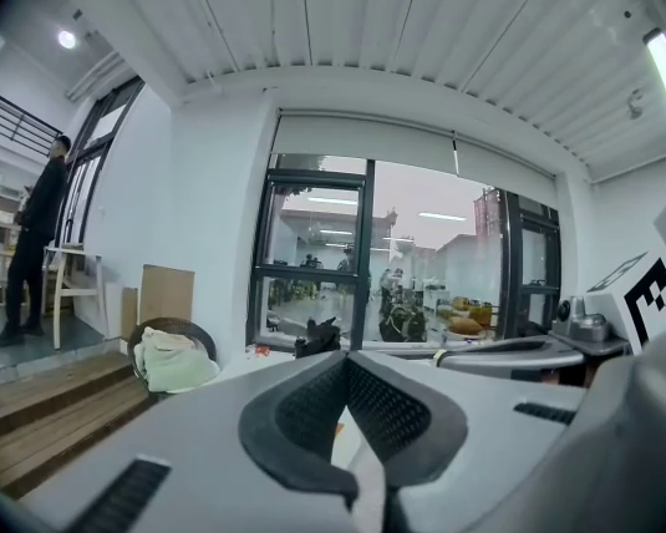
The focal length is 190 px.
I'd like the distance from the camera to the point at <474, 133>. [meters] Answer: 1.4 m.
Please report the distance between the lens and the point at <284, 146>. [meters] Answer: 1.5 m.
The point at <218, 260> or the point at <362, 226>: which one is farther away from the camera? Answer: The point at <362, 226>.
